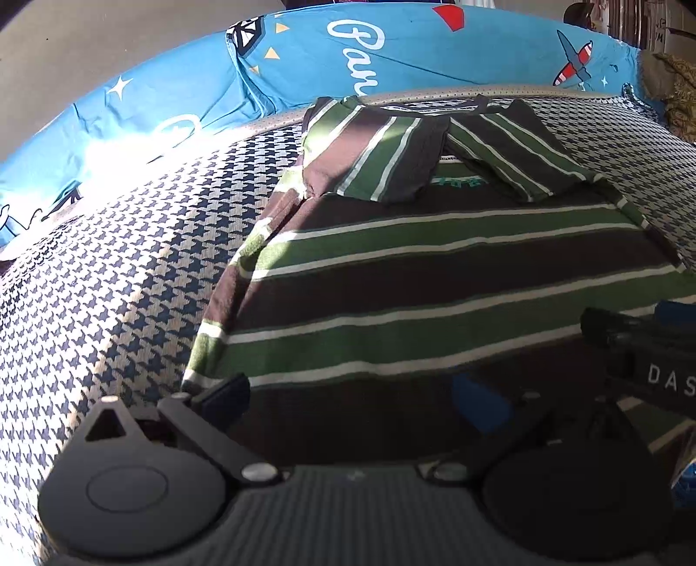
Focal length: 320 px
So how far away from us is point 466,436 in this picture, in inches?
Approx. 5.3 inches
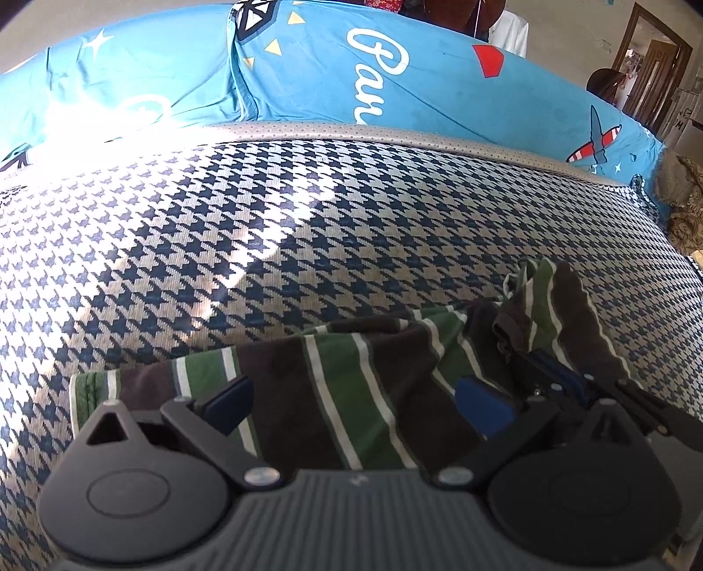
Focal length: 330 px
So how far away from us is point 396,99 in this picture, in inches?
Approx. 14.3 inches
